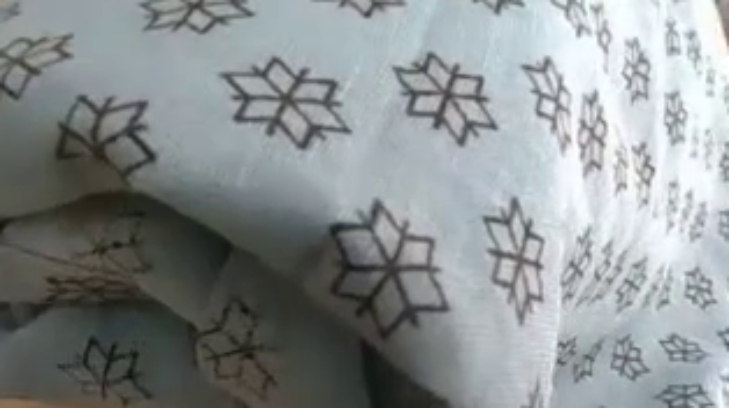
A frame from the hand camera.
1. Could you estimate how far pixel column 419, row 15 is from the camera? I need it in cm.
The depth is 8.3cm.
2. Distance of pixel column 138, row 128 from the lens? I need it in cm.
I'd estimate 6.8cm.
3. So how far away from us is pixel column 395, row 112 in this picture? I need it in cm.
It's 7.4cm away.
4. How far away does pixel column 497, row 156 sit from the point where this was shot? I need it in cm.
That's 7.6cm.
